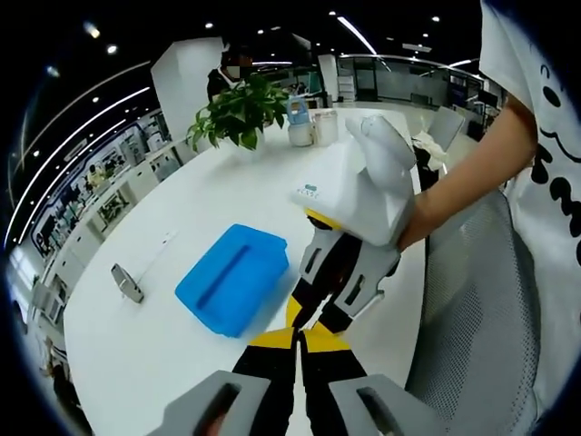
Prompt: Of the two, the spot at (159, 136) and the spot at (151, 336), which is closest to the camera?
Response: The spot at (151, 336)

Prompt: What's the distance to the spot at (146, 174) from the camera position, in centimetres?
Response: 176.6 centimeters

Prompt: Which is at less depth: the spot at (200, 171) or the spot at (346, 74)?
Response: The spot at (200, 171)

